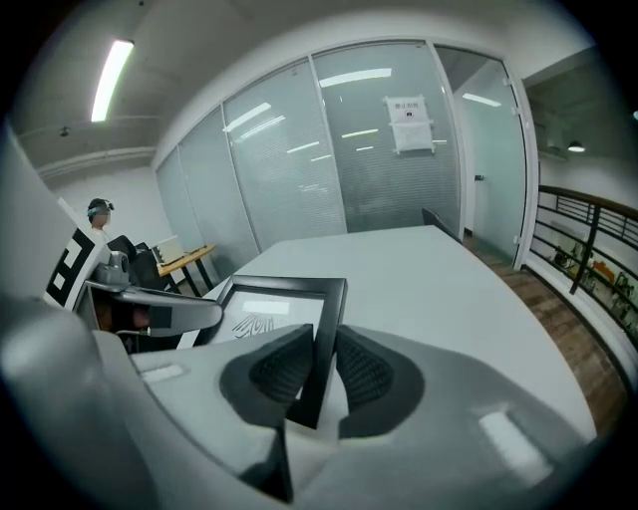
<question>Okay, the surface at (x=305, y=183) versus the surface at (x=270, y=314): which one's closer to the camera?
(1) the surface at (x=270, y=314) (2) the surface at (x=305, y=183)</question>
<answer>1</answer>
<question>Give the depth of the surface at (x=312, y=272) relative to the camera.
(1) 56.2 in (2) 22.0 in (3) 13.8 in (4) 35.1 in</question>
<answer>2</answer>
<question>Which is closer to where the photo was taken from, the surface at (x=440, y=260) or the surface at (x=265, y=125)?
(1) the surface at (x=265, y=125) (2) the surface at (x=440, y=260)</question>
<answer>2</answer>
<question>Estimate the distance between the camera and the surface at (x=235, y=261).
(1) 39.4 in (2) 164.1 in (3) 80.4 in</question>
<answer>3</answer>
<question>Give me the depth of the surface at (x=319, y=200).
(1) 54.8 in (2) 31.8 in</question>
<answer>1</answer>
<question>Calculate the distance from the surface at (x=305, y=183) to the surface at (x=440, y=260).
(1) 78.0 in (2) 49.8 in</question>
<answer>2</answer>
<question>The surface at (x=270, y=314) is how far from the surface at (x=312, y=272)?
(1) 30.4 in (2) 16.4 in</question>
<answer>2</answer>
